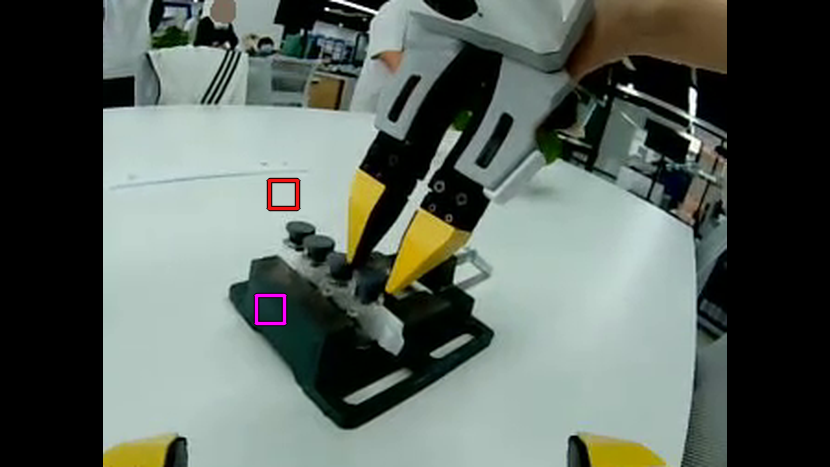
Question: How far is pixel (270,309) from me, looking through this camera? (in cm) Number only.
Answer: 21.5

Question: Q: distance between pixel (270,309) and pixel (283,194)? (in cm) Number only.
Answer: 28.0

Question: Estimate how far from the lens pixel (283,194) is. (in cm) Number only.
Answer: 46.6

